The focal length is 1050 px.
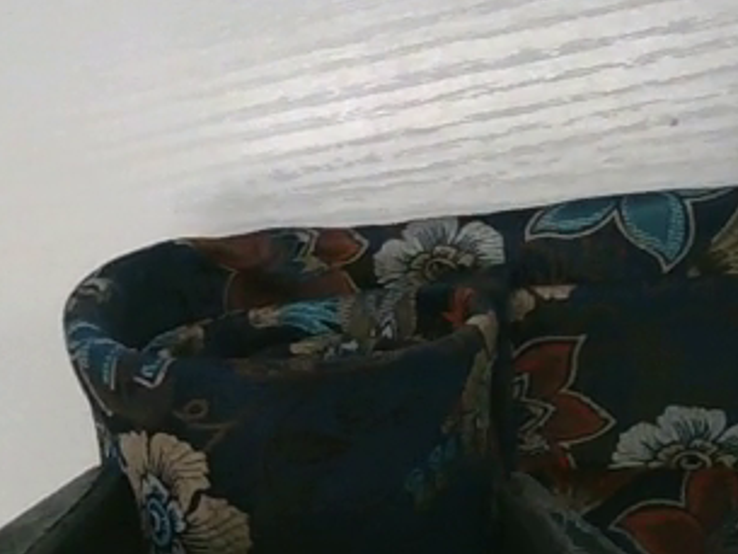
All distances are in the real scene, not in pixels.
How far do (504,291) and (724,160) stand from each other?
43 mm

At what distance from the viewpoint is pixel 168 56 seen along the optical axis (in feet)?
0.69

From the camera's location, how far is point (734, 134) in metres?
0.18

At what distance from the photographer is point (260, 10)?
20.3 centimetres

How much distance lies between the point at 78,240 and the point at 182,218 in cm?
2.4

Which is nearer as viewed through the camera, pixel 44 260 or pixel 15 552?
pixel 15 552

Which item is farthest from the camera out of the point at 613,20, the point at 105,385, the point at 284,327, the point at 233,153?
the point at 233,153

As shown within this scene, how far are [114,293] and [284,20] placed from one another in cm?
6.6

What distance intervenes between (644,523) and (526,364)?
35mm

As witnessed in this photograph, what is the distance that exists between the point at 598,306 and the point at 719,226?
0.02 m

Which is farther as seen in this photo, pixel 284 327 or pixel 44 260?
pixel 44 260

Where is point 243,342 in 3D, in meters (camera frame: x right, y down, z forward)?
(-0.019, 0.010, 0.158)

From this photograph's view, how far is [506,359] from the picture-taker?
0.18 metres

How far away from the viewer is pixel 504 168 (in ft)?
0.63

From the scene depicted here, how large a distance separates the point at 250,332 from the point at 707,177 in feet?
0.27

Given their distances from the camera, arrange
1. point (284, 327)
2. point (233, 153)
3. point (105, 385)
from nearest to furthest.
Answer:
point (105, 385) → point (284, 327) → point (233, 153)

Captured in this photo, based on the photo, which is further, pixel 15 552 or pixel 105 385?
pixel 105 385

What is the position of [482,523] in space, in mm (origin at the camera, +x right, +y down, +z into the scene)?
(15, 33, 137)

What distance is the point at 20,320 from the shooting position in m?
0.22

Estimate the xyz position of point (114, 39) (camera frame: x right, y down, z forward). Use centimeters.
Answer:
(-5.1, -4.7, 21.2)

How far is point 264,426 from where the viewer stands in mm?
119

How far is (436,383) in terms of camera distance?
12.4 centimetres

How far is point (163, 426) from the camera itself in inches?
4.80
